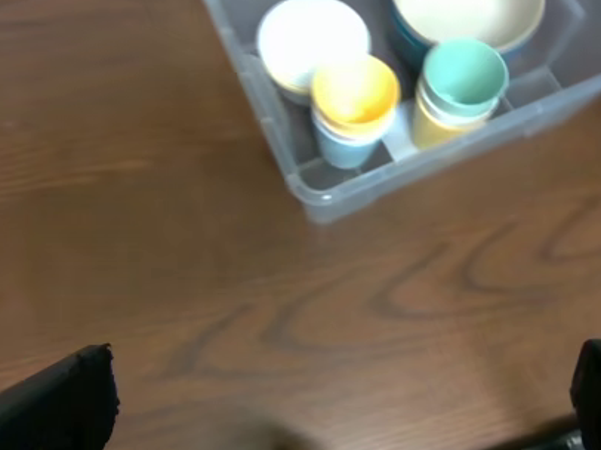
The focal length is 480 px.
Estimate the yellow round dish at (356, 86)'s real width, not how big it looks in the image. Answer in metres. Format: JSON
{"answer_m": 0.079}

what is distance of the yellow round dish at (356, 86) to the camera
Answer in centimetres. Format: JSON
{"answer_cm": 44.9}

